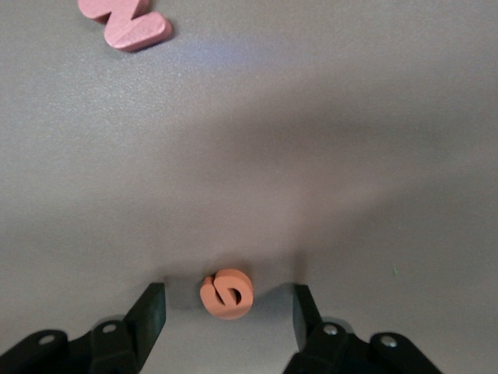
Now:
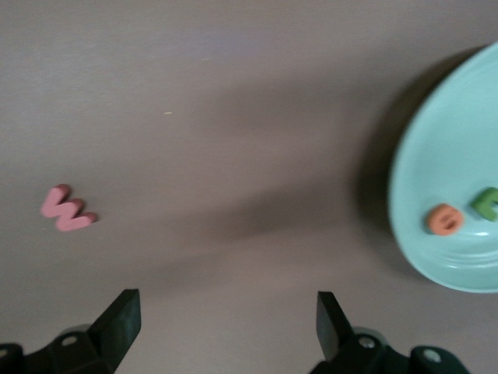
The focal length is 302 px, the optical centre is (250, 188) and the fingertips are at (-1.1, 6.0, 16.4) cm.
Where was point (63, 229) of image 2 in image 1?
[116, 42]
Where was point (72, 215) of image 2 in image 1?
[133, 13]
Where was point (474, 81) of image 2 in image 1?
out of view
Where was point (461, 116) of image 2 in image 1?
out of view
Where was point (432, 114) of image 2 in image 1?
out of view
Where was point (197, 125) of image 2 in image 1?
out of view
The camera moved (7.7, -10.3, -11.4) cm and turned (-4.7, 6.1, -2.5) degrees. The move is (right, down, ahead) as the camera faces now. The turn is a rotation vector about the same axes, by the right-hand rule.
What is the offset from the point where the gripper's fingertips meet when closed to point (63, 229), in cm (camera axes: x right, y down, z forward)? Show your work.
In image 1: (116, 42)
Lens distortion: small
With the camera's turn undone = (116, 42) rotated by (4.7, -6.1, 2.5) degrees = (76, -7)
Shift in y = -7 - 229 = -236 px
Pixels from centre = -7 - 188 = -195 px
Depth = (focal length * move down - pixels from centre * move ahead) / shift = (302 * (-10.3) - (-195) * (-11.4)) / (-236) = (-3110.6 - 2223) / (-236) = -5333.6 / (-236) = 22.6 cm
Right of the camera ~ -14.2 cm
Down from the camera ~ 3.1 cm
From the fingertips = (right, down, depth) - fingertips = (-14.2, 3.1, 22.6) - (-1.1, 6.0, 16.4) = (-13.1, -2.9, 6.2) cm
If I closed now, would that point be between the fingertips? no
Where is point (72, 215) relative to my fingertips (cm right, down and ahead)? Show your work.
In image 1: (133, 13)
Lens distortion: small
With the camera's turn undone = (133, 13) rotated by (4.7, -6.1, 2.5) degrees = (96, -38)
Shift in y = -38 - 215 = -253 px
Pixels from centre = -38 - 188 = -226 px
Depth = (focal length * move down - pixels from centre * move ahead) / shift = (302 * (-10.3) - (-226) * (-11.4)) / (-253) = (-3110.6 - 2576.4) / (-253) = -5687 / (-253) = 22.5 cm
Right of the camera ~ -13.4 cm
Down from the camera ~ 2.1 cm
From the fingertips = (right, down, depth) - fingertips = (-13.4, 2.1, 22.5) - (-1.1, 6.0, 16.4) = (-12.3, -3.9, 6.1) cm
If I closed now, would that point be between the fingertips? no
